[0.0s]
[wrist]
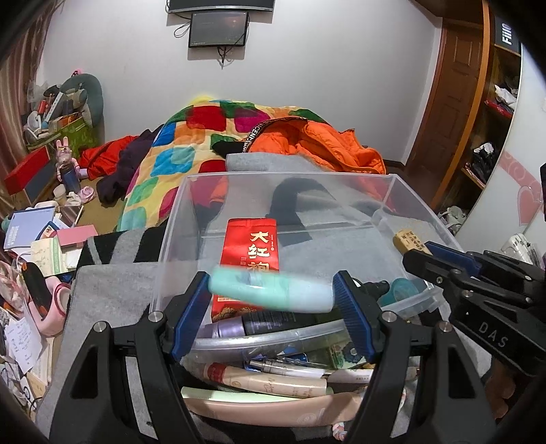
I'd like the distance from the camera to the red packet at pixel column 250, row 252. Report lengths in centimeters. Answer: 20.0cm
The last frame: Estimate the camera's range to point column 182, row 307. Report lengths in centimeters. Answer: 7.9cm
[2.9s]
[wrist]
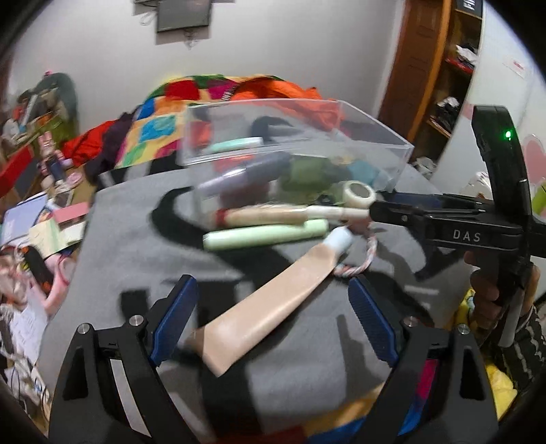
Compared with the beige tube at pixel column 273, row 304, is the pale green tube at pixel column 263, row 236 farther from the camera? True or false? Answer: true
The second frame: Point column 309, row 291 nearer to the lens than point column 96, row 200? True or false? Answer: true
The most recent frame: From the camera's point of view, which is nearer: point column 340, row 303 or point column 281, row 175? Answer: point column 340, row 303
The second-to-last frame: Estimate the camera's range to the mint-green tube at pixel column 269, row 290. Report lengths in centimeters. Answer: 10.6cm
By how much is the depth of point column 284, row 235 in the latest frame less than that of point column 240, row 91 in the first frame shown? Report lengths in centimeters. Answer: 120.0cm
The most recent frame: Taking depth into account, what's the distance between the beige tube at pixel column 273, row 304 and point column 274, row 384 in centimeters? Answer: 5.5cm
